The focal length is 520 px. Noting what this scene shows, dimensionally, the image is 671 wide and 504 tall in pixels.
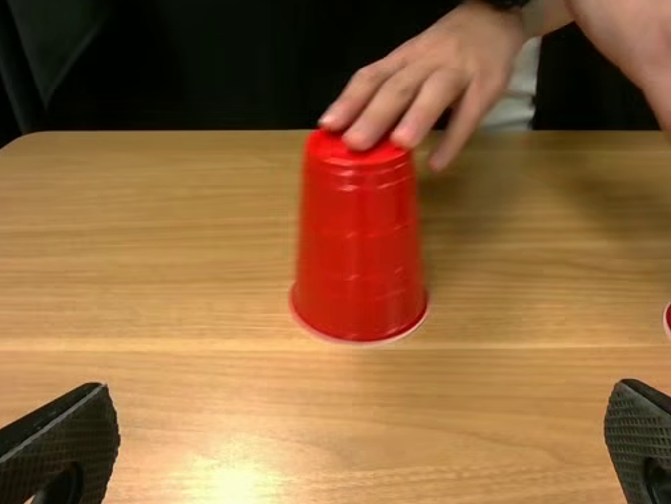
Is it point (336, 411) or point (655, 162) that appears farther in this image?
point (655, 162)

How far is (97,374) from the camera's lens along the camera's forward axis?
0.997 feet

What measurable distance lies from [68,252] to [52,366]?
0.416ft

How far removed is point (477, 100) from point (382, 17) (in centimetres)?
34.7

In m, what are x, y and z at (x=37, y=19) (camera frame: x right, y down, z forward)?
(-0.359, -0.281, 0.627)

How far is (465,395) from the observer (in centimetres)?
28.3

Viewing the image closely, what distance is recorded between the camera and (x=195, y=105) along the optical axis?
2.284 ft

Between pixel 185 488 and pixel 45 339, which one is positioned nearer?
pixel 185 488

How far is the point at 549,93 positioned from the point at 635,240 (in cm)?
28.7

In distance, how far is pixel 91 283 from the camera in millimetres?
375

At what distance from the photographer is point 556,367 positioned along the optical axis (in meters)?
0.297

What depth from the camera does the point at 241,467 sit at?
0.252 meters

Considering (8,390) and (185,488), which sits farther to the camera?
(8,390)

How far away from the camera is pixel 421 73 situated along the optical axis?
310 millimetres

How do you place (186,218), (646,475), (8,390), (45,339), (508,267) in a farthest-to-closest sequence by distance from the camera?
(186,218)
(508,267)
(45,339)
(8,390)
(646,475)

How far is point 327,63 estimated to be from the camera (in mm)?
653

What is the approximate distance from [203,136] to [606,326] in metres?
0.463

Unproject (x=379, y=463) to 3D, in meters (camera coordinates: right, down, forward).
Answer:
(0.021, 0.101, 0.251)

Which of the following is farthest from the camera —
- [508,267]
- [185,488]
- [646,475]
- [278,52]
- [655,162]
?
[278,52]

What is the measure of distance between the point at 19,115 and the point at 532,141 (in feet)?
2.190

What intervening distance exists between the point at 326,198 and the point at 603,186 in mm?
328

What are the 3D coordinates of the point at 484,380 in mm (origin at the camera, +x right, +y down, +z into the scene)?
(84, 72, 290)

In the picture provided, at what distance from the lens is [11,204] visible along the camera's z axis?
475 mm
